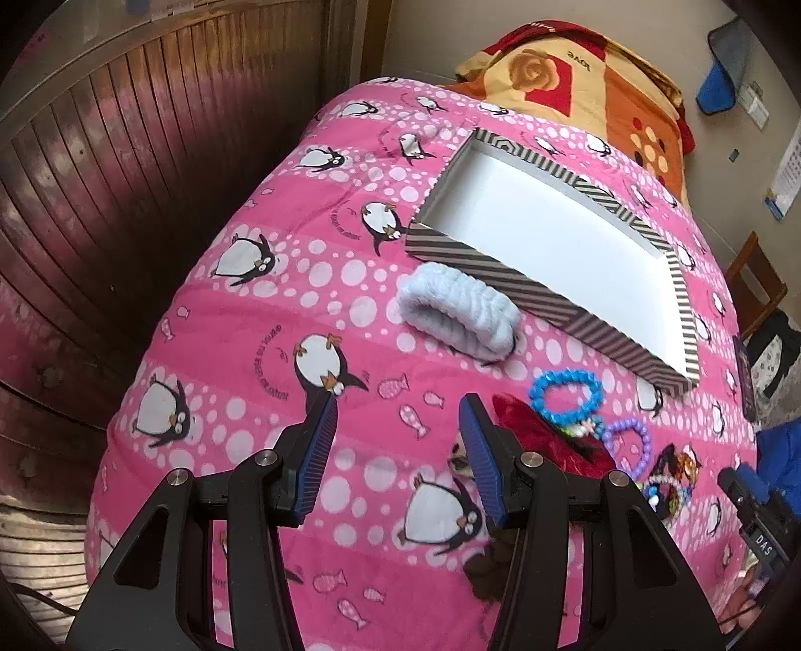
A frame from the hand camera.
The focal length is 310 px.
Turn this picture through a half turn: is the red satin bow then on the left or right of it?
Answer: left
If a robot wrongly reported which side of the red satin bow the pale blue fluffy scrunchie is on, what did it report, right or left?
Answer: right
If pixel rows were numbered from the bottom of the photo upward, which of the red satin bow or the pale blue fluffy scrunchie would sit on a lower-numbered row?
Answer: the red satin bow
